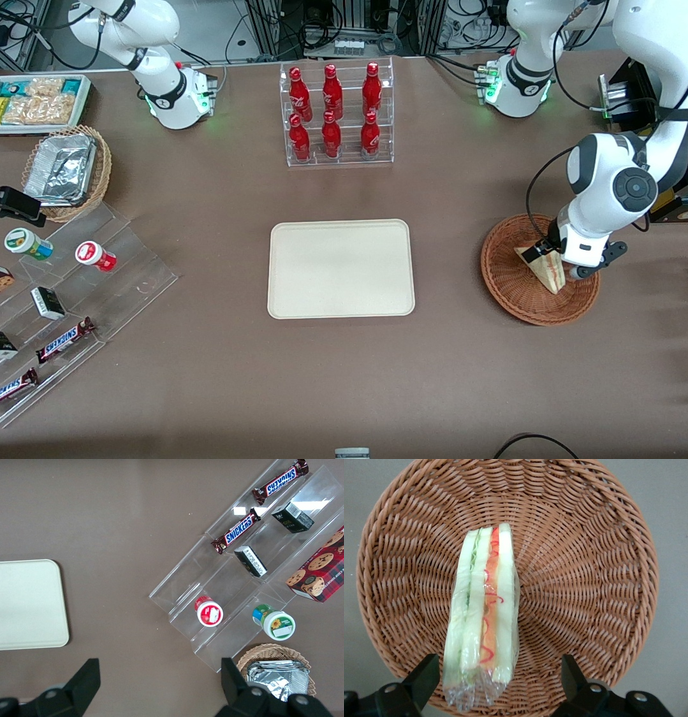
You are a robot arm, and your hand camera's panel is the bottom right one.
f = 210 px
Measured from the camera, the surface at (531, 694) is 0.25m away.
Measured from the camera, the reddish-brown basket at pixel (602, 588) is 0.24m away.
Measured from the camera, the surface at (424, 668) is 0.13m away.
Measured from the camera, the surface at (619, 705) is 0.10m away.
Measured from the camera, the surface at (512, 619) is 0.16m away.
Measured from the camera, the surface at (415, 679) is 0.11m away.
